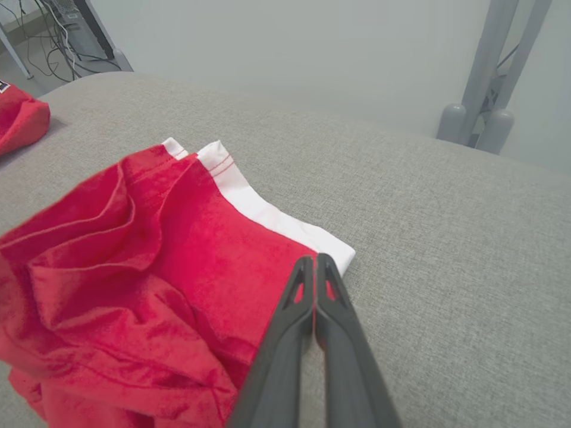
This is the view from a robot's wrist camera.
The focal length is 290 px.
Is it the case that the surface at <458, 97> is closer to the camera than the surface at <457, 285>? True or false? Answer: False
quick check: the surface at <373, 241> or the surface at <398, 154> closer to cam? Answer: The surface at <373, 241>
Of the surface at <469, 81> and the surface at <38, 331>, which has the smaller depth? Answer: The surface at <38, 331>
